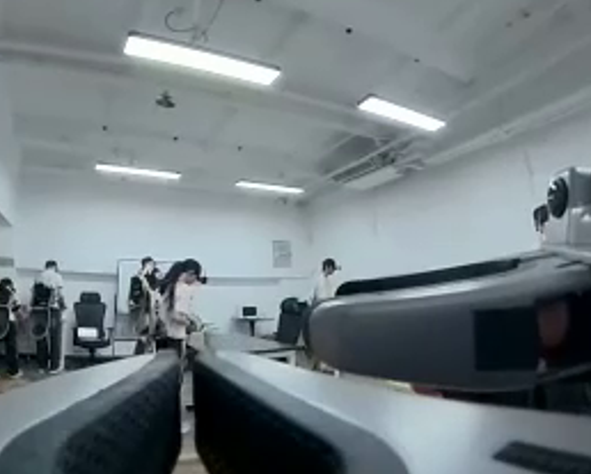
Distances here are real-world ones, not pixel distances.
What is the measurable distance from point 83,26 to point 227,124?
2.272 meters

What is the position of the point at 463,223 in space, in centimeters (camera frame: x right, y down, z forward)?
(222.8, -14.0, 466.9)

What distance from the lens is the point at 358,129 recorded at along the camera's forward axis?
15.093ft

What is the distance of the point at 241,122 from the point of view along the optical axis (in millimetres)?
4287

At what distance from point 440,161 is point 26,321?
19.666 ft

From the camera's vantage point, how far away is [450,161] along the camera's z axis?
16.023ft

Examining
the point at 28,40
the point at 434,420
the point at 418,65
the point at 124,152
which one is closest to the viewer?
the point at 434,420

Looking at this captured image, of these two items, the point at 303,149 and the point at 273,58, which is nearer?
the point at 273,58

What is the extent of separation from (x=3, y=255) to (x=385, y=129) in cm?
572.8

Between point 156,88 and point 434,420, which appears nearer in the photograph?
point 434,420

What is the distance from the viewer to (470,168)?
15.280 feet

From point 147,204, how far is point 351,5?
4042 millimetres

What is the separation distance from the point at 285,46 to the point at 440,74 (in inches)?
79.51

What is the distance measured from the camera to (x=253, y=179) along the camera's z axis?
528.6 cm

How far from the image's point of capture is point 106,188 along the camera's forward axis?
472.6 cm

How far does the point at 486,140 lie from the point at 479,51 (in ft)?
3.736

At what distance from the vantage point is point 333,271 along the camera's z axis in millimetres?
4995

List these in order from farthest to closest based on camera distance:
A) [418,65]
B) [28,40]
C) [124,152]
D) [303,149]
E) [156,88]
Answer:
1. [303,149]
2. [124,152]
3. [418,65]
4. [156,88]
5. [28,40]

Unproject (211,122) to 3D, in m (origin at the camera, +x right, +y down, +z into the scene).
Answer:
(-1.018, -1.466, 4.162)

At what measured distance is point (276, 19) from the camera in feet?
9.108

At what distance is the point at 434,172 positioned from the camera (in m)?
5.053

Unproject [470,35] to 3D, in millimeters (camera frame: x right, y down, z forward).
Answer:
(1942, -1970, 3278)

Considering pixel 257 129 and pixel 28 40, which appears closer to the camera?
pixel 28 40
